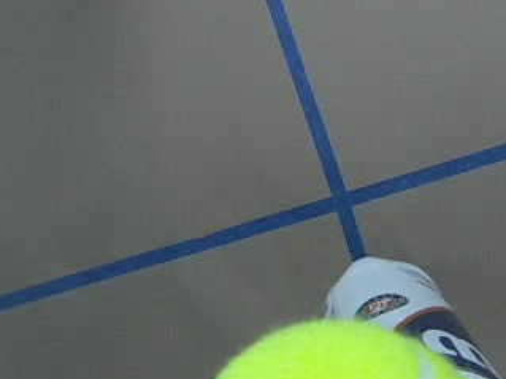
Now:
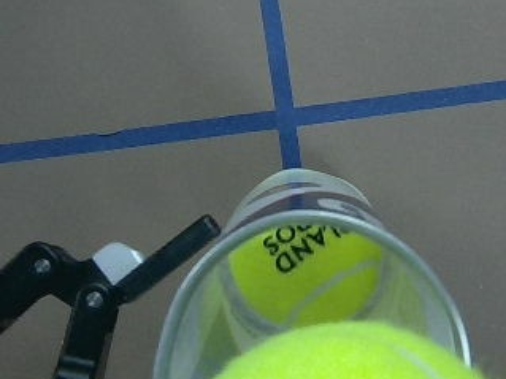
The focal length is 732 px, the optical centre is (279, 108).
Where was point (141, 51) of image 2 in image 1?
[216, 167]
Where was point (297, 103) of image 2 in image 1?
[348, 188]
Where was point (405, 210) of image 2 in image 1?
[451, 261]
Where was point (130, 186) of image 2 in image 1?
[227, 276]
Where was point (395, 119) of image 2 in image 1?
[430, 188]
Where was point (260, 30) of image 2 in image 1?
[308, 134]
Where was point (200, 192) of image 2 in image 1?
[283, 272]
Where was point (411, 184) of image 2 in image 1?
[453, 239]
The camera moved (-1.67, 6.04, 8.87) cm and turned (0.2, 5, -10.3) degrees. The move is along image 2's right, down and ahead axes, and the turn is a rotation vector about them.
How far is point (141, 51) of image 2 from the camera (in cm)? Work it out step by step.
In image 1: (216, 167)
Lens distortion: small
Without the rotation = (216, 167) rotated by (-0.2, -5, 10.3) degrees = (141, 152)
Parallax in y = 152 - 51 = 101 px
Pixels from centre = 152 - 108 = 44 px
Depth = (focal length · move down - pixels from centre · move ahead) / parallax = (732 · 6.04 - 44 · 8.87) / 101 = (4421.28 - 390.28) / 101 = 4031 / 101 = 39.9 cm
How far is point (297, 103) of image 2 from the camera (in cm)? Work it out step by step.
In image 1: (348, 188)
Lens distortion: small
Without the rotation = (348, 188) rotated by (-0.2, -5, 10.3) degrees = (269, 196)
Parallax in y = 196 - 103 = 93 px
Pixels from centre = 196 - 108 = 88 px
Depth = (focal length · move down - pixels from centre · move ahead) / parallax = (732 · 6.04 - 88 · 8.87) / 93 = (4421.28 - 780.56) / 93 = 3640.72 / 93 = 39.1 cm
